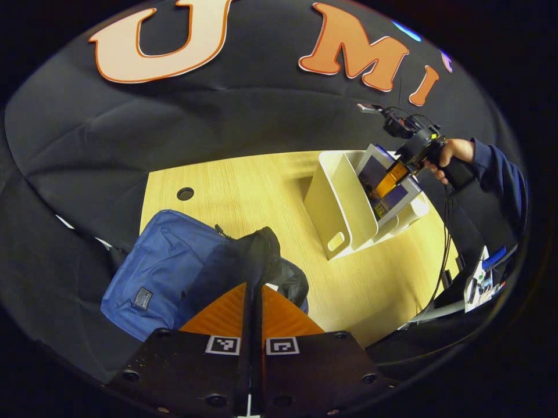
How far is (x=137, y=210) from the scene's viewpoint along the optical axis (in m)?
0.62

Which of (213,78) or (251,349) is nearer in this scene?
(251,349)

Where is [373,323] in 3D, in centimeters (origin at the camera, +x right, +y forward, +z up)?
(28.2, 37.6, -35.0)

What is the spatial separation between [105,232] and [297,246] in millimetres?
805

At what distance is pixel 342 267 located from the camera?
0.47 m

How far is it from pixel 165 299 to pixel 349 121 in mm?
796

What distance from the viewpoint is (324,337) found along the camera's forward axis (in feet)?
0.22

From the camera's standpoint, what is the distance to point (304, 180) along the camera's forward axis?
2.142ft

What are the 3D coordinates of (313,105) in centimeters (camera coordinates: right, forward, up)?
(11.6, 48.3, 35.4)

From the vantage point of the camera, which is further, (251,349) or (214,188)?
(214,188)

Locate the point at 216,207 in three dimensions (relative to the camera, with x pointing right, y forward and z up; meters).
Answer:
(-0.187, 0.538, 0.006)

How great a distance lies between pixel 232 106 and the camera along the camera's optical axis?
0.42m

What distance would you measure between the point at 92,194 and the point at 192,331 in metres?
0.71

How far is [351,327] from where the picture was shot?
0.37m

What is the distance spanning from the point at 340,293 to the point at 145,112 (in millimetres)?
735

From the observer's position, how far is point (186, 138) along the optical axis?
0.48 metres

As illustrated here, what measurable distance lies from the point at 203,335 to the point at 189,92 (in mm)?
503

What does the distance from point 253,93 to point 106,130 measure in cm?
42.0

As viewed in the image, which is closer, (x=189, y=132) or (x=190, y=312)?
(x=190, y=312)

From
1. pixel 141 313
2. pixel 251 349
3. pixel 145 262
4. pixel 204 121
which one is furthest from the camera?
pixel 204 121

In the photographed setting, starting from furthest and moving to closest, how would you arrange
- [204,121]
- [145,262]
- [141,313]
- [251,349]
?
[204,121] → [145,262] → [141,313] → [251,349]

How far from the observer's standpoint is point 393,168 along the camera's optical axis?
353 millimetres

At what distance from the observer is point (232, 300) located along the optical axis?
106 mm
